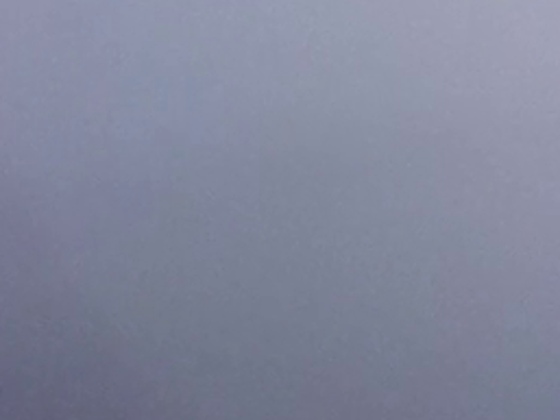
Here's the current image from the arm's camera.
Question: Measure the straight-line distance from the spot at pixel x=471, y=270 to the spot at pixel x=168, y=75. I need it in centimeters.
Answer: 28.9 cm

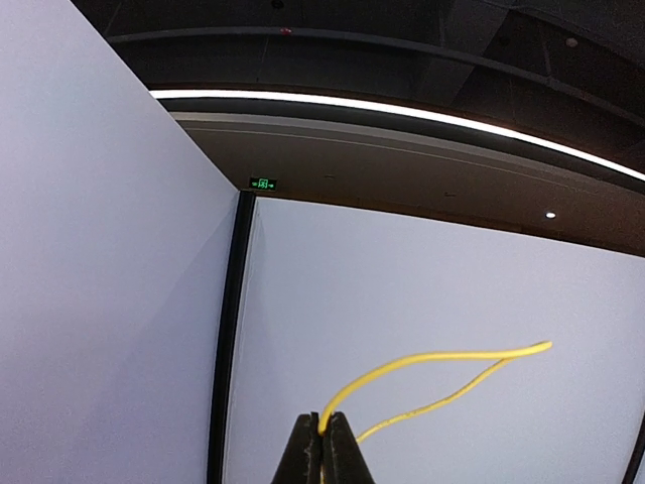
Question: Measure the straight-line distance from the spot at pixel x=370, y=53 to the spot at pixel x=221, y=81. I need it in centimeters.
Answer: 115.1 cm

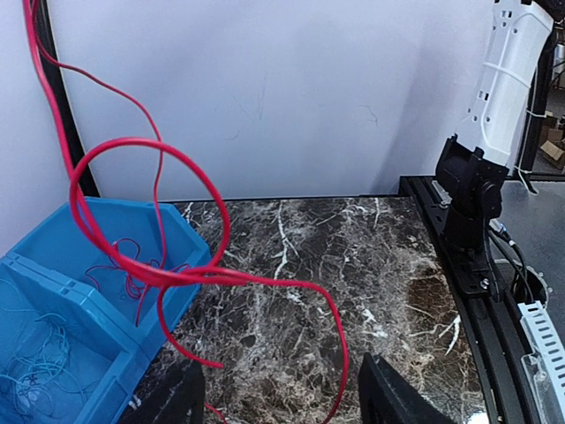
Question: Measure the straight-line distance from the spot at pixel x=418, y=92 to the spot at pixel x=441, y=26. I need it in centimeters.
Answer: 13.2 cm

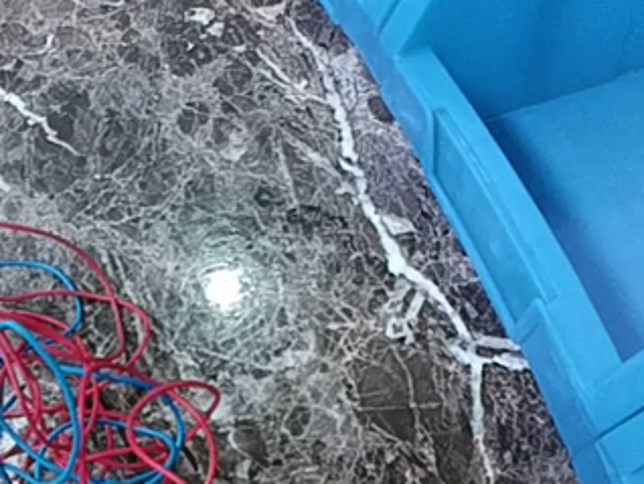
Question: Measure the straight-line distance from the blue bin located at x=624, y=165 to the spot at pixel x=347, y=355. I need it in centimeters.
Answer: 14.2 cm

